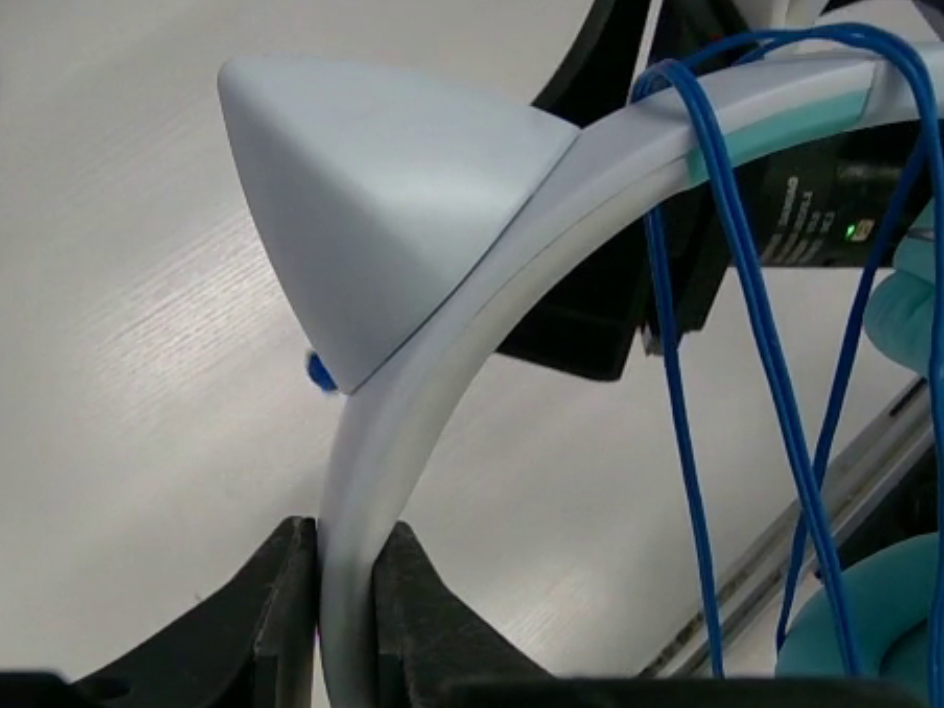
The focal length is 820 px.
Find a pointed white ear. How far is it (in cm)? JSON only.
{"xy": [383, 174], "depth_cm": 10.4}
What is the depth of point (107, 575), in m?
0.418
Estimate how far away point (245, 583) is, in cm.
11.0
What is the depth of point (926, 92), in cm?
9.8
